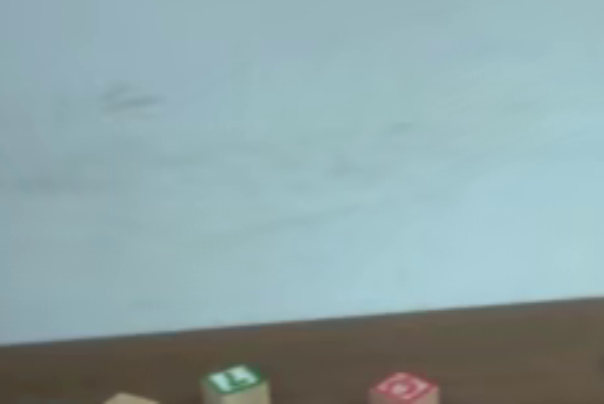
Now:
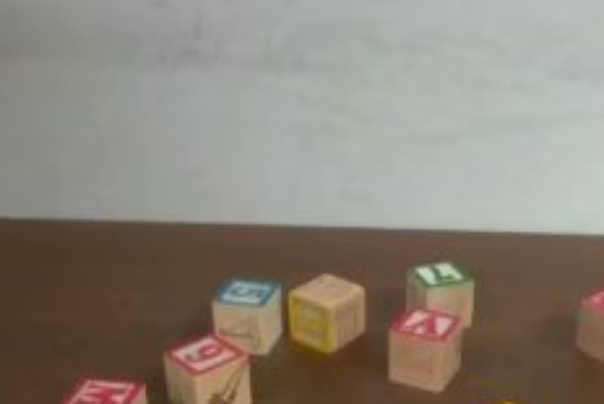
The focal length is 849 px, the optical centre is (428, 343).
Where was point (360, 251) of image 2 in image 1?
[158, 358]
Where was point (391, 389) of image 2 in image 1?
out of view
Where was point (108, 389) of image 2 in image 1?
out of view
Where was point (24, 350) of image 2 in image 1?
out of view
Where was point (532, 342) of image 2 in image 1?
out of view
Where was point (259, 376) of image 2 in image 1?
out of view
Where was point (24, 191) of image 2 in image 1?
out of view
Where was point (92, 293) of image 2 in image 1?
out of view
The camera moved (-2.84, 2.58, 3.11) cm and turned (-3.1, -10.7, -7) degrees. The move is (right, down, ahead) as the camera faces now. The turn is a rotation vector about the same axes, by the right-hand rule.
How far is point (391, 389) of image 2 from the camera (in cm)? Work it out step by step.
Match in image 1: out of view, so can't triangulate
Estimated depth ≈ 44.0 cm
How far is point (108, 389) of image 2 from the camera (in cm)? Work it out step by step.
Match in image 1: out of view, so can't triangulate
Estimated depth ≈ 37.9 cm
